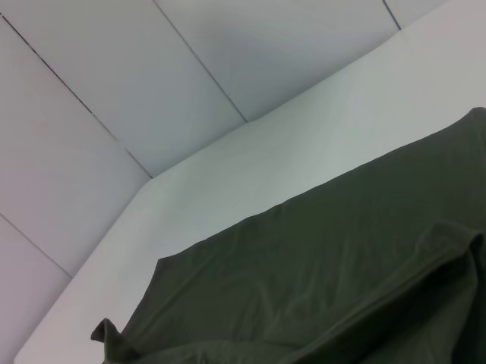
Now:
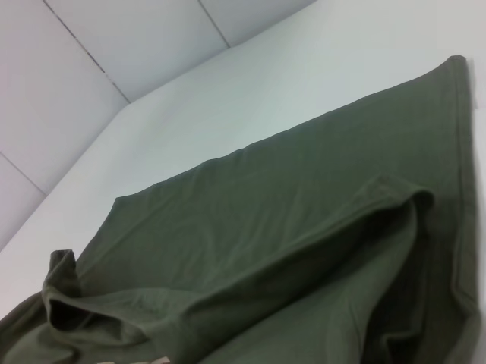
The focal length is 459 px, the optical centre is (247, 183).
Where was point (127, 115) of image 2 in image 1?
[149, 191]
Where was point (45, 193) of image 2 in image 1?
[70, 275]
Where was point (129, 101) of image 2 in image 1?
[151, 176]
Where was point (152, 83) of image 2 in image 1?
[173, 157]
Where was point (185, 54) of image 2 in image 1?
[205, 129]
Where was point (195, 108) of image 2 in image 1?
[217, 185]
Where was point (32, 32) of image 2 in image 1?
[57, 117]
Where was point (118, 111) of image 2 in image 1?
[141, 186]
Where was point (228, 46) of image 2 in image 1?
[245, 121]
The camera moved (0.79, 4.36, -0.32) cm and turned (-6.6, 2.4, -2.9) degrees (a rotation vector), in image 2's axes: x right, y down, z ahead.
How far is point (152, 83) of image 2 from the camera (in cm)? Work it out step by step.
In image 1: (173, 157)
Lens distortion: small
With the camera's turn undone = (173, 157) rotated by (6.6, -2.4, 2.9) degrees = (155, 99)
Parallax in y = 99 - 83 = 16 px
Pixels from centre = 99 - 183 = -84 px
Depth = (focal length · move down - pixels from centre · move ahead) / parallax = (459 · 4.36 - (-84) · (-0.32)) / 16 = (2001.24 - 26.88) / 16 = 1974.36 / 16 = 123.4 cm
